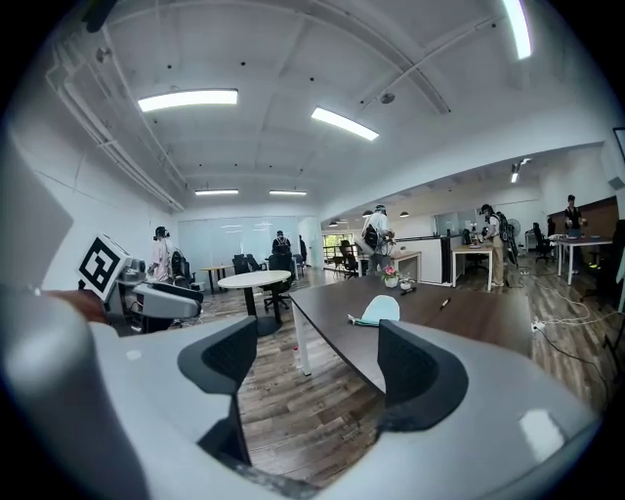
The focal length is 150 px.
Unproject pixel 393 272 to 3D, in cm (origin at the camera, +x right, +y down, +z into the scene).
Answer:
(50.8, 16.2, 88.8)

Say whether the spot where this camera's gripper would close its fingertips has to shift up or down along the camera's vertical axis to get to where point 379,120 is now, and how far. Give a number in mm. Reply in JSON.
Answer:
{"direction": "up", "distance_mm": 2682}

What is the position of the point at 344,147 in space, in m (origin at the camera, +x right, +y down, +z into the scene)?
(0.795, -2.725, 3.524)

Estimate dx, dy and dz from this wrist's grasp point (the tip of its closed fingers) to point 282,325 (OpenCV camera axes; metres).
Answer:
(-0.444, 1.035, 1.792)

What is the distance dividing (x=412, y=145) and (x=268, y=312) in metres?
4.330

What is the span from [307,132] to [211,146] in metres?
2.315

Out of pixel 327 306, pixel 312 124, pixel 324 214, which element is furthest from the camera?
pixel 324 214

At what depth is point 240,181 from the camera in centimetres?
442.1

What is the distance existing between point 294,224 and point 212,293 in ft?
12.010

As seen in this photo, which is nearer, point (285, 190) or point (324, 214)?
point (285, 190)

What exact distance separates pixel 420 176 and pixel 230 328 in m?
3.528

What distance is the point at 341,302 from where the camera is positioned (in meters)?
0.795

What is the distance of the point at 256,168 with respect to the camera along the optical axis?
160.04 inches

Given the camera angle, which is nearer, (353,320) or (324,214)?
(353,320)

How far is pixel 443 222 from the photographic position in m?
3.850

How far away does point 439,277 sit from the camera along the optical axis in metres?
2.270

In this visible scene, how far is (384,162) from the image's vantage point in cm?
312.1

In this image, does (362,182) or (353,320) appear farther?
(362,182)

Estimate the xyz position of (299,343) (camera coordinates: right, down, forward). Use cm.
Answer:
(-12.0, 73.3, 101.5)

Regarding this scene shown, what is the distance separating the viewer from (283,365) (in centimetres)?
113.8

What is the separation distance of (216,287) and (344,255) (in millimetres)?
3986

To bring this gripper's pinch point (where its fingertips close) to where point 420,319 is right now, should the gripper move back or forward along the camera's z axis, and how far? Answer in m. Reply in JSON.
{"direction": "forward", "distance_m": 0.366}

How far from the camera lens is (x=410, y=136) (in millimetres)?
2353

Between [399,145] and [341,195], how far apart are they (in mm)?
2458

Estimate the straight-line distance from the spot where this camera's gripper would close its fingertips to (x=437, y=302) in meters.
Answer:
0.785

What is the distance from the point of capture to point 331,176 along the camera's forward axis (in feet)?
16.819

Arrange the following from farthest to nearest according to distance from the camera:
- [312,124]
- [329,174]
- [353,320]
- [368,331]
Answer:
[329,174] → [312,124] → [353,320] → [368,331]
